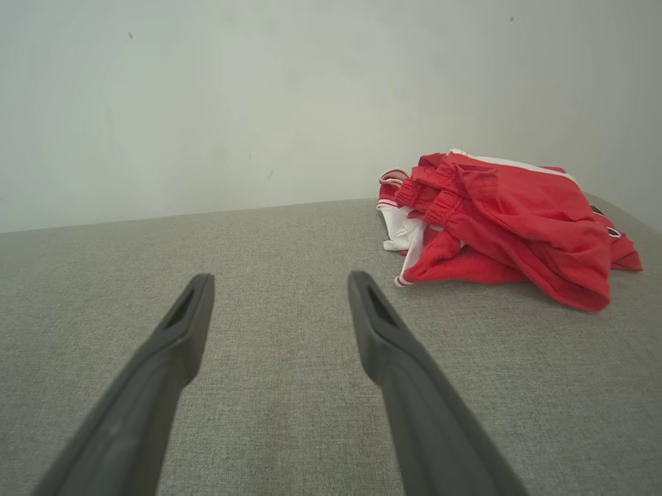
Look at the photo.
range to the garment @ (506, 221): 10 inches
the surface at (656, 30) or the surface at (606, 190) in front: the surface at (656, 30)
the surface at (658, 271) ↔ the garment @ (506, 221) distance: 7 inches
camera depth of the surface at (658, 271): 12 inches
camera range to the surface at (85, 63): 18 inches
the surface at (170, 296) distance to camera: 11 inches
